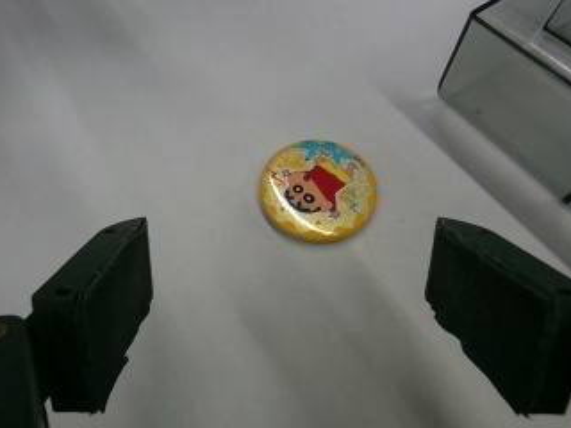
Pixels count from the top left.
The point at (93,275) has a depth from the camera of 65 mm.
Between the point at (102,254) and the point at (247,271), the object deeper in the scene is the point at (247,271).
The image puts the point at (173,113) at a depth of 172 mm.
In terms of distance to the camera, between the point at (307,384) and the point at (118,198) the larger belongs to the point at (118,198).
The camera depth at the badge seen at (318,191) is 146 mm.
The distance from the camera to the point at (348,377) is 124 mm.
